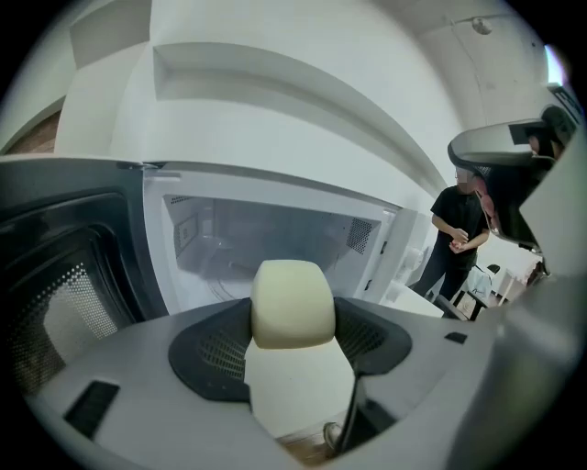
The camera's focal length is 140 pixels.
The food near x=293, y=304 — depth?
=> 0.078m or so.
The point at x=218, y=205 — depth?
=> 0.358m or so.
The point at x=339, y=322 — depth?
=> 0.076m or so.
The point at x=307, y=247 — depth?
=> 0.435m or so.
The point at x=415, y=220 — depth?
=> 0.176m or so.
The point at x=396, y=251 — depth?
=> 0.199m or so.
